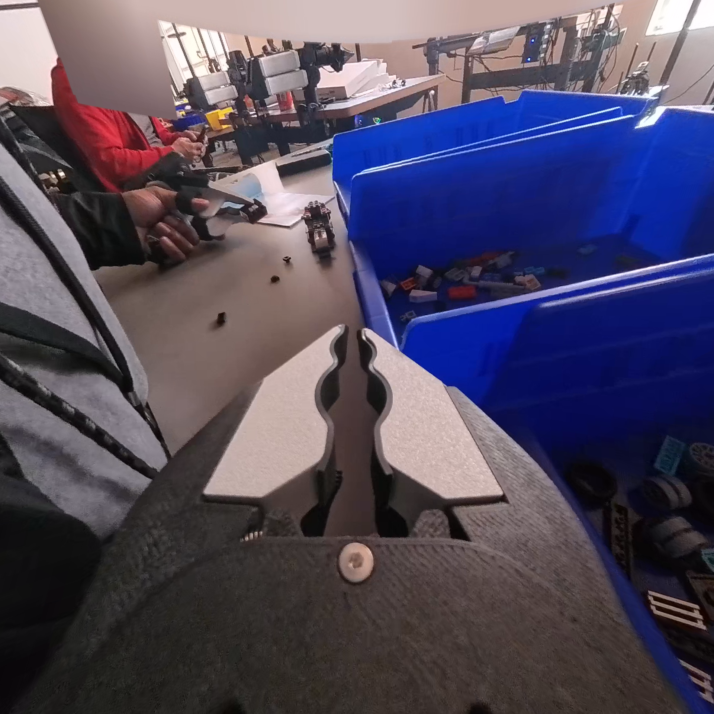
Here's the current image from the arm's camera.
Input: Work out which of point column 537, row 384 and point column 325, row 322 is closer to the camera.
Output: Point column 537, row 384 is closer to the camera.
Input: Work out which of point column 594, row 672 and point column 329, row 144 is closer to the camera.
Output: Point column 594, row 672 is closer to the camera.
Input: Work out which of point column 616, row 61 and point column 600, row 141 is closer to the camera.
Output: Point column 600, row 141 is closer to the camera.
Input: Kindly provide the distance between point column 497, row 454 and point column 325, row 322.
Output: roughly 23.6 cm
